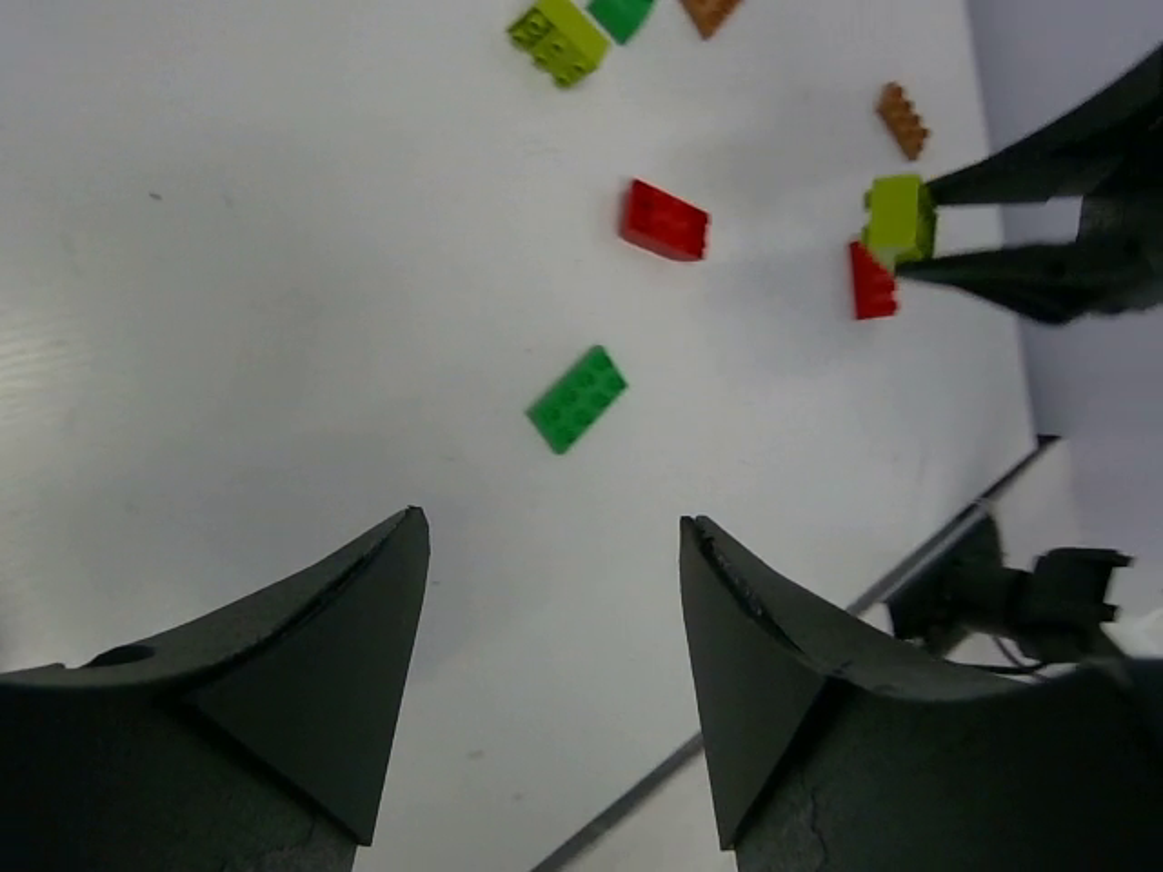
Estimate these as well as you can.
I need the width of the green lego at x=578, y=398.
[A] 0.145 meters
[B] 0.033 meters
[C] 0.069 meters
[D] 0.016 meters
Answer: B
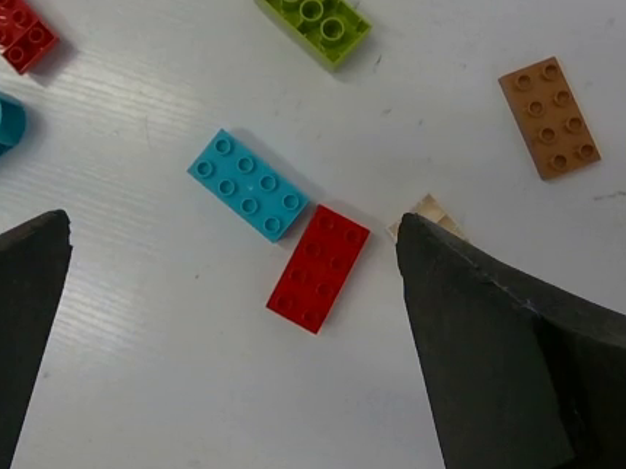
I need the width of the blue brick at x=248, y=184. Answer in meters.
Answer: 0.030 meters.
